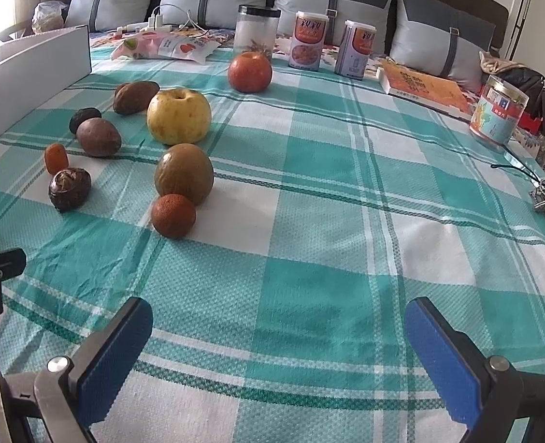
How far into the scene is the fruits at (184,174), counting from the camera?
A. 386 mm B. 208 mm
B
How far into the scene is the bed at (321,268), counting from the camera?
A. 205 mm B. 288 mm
A
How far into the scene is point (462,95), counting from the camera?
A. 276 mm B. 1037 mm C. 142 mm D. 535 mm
D
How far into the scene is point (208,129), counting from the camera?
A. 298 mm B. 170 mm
A
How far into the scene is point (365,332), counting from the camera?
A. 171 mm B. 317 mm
A
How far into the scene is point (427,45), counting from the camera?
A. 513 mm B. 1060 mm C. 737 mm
B
